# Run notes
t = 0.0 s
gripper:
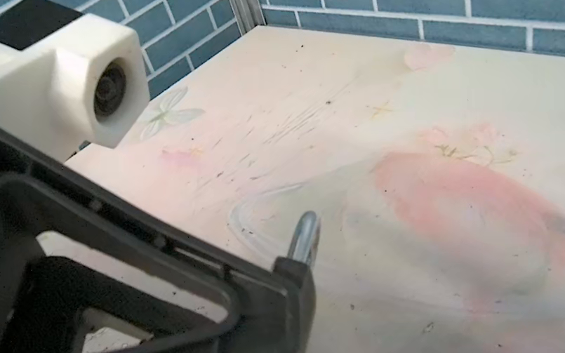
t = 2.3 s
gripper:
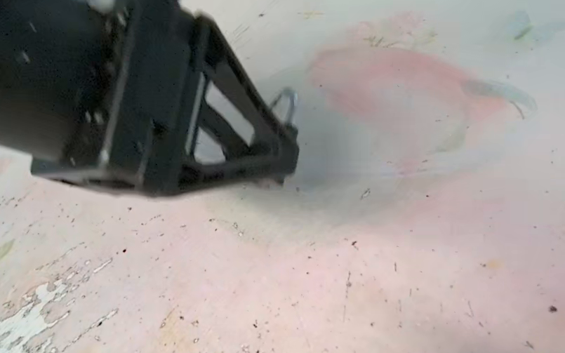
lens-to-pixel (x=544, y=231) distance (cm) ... 25.2
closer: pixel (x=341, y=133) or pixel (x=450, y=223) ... pixel (x=450, y=223)
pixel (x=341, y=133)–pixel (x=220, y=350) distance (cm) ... 16.8
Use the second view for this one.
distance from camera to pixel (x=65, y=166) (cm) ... 16.8
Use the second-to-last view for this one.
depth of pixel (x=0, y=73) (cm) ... 13.3
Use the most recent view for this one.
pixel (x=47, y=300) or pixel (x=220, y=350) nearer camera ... pixel (x=220, y=350)
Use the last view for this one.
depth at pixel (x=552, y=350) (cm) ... 21.3
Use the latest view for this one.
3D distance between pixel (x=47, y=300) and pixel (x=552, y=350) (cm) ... 31.5
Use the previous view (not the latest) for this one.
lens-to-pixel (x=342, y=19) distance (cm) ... 67.0
